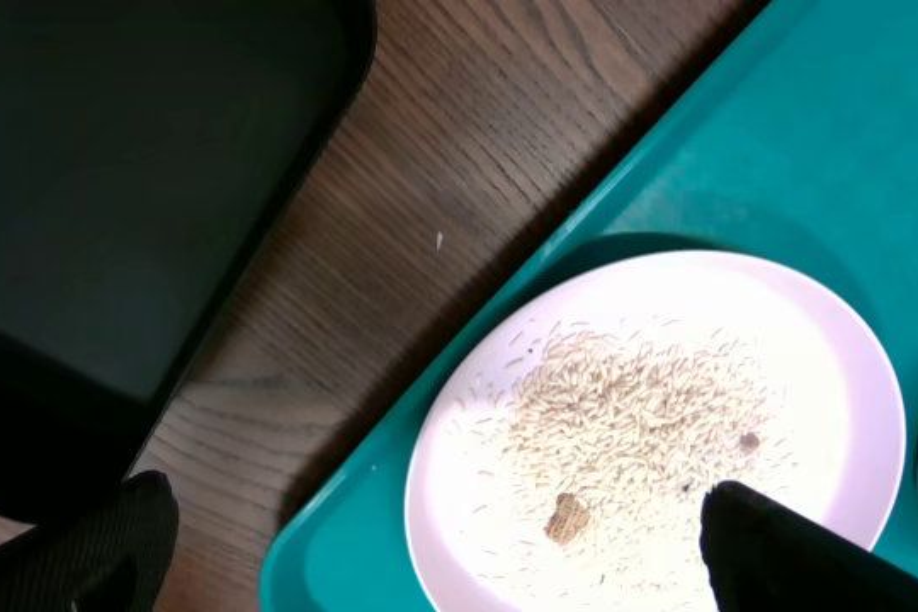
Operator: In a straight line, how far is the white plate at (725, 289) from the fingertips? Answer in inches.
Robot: About 6 in.
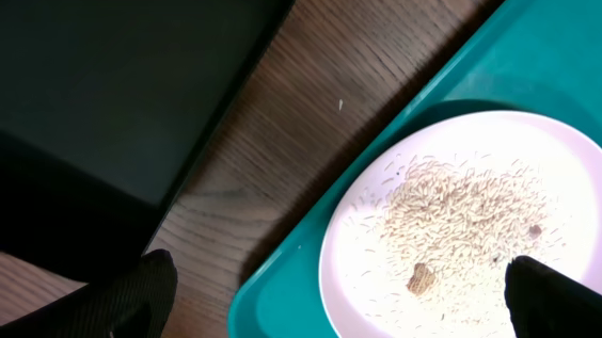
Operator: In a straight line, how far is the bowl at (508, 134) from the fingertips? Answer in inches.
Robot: About 6 in.
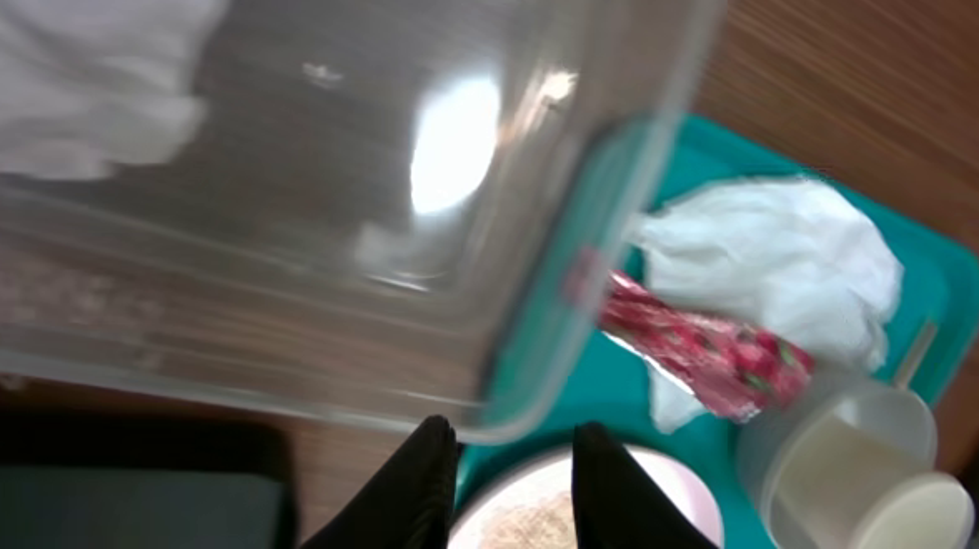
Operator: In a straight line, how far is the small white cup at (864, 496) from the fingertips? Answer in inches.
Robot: About 10 in.
